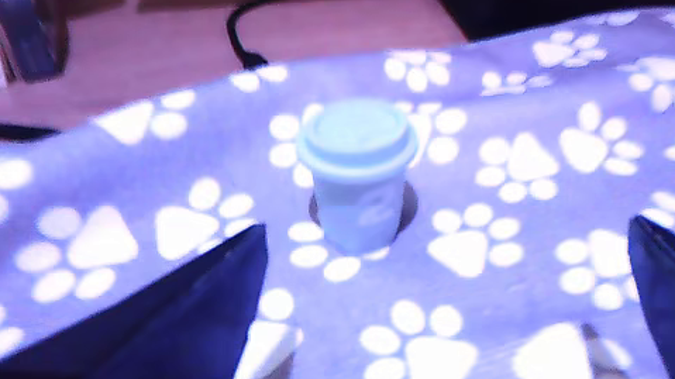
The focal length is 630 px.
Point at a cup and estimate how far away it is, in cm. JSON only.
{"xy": [360, 145], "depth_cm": 18.0}
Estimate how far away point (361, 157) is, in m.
0.18
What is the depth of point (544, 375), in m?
0.16
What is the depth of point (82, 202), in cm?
19.8
